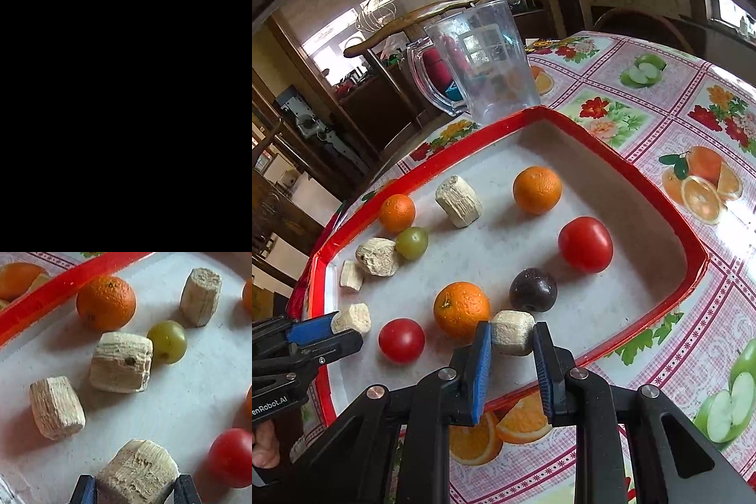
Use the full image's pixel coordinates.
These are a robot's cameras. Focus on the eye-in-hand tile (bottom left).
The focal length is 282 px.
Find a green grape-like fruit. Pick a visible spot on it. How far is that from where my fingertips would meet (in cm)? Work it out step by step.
Where the fingertips would meet: pixel (134, 484), depth ≈ 13.1 cm
Green grape-like fruit: pixel (167, 341), depth ≈ 15.7 cm
Forward = object depth − fingertip depth = 15.7 − 13.1 = 2.6 cm
Right of the fingertips ≈ 1.9 cm
Down from the fingertips ≈ -7.4 cm
Total distance = √(forward² + right² + down²) = √(2.6² + 1.9² + (-7.4)²) = 8.1 cm
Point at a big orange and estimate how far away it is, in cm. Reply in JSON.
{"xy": [106, 303], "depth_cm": 15.2}
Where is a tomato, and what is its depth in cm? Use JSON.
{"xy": [236, 458], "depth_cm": 13.4}
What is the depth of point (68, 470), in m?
0.139
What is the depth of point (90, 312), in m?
0.156
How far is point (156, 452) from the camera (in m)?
0.119
